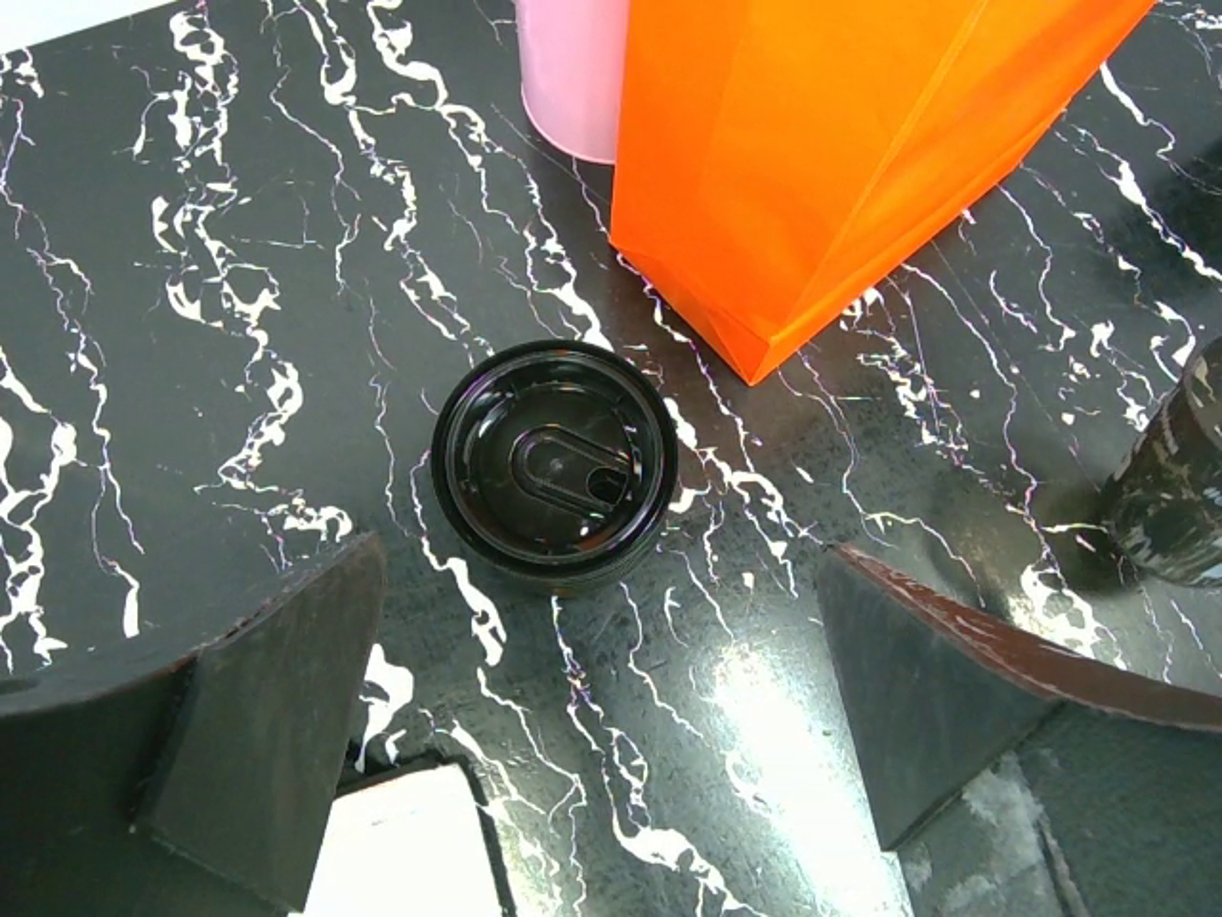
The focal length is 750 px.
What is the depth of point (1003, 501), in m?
0.366
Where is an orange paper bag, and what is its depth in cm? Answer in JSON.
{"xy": [804, 138], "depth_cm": 22.8}
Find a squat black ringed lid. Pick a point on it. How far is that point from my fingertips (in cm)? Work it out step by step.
Where the fingertips would meet: pixel (604, 562), depth ≈ 14.9 cm
Squat black ringed lid: pixel (554, 438), depth ≈ 28.9 cm
Ahead = object depth − fingertip depth = 28.9 − 14.9 = 14.0 cm
Right of the fingertips ≈ -2.1 cm
Down from the fingertips ≈ -3.0 cm
Straight-line distance = √(ahead² + right² + down²) = √(14.0² + (-2.1)² + (-3.0)²) = 14.5 cm
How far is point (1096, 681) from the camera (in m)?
0.082
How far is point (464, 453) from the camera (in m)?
0.278
